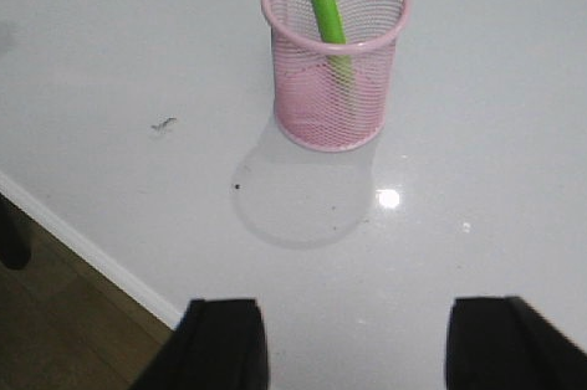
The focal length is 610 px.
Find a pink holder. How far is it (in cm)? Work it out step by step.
Location: (330, 87)
Endpoints: (273, 60), (394, 45)
Span in pixels = sqrt((394 - 273)^2 + (60 - 45)^2) = 122 px
Actual span: about 7.3 cm
Distance from the camera = focal length * actual span / span in pixels = 610 * 7.3 / 122 = 36.5 cm
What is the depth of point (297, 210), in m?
0.392
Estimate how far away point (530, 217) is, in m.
0.398
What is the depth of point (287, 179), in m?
0.405
